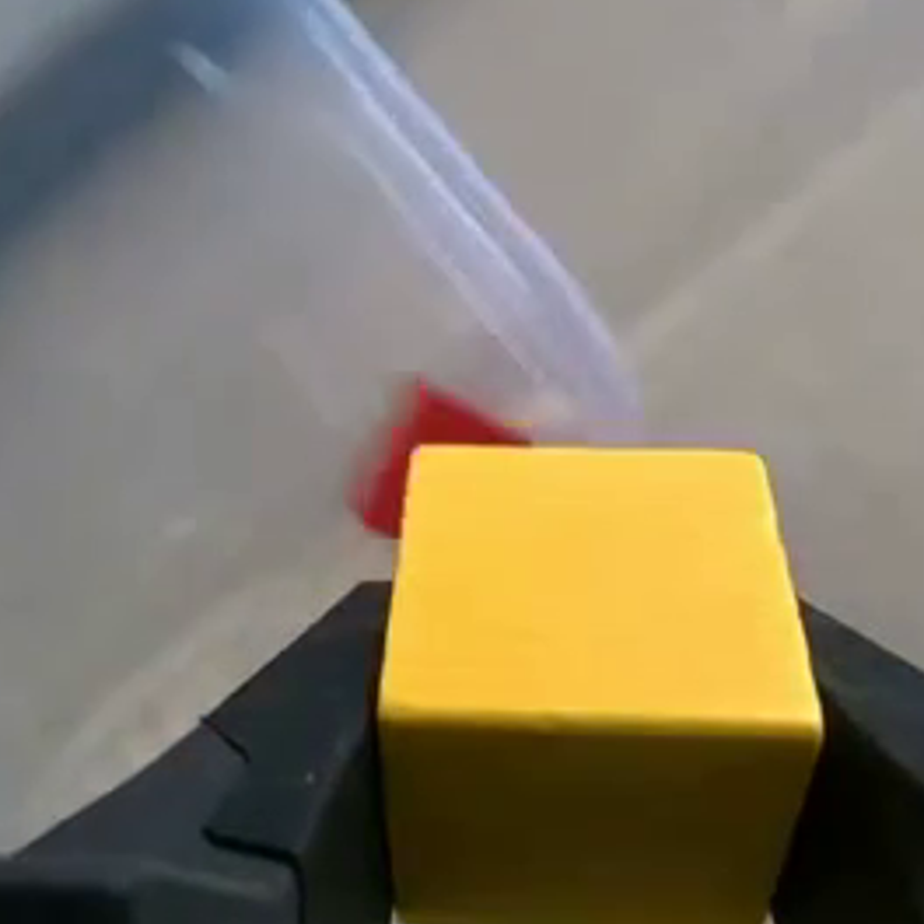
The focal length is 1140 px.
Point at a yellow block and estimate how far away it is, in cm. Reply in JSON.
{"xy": [596, 680], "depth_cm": 7.7}
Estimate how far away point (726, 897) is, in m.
0.086
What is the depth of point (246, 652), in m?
0.250
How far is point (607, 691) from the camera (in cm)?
7.6
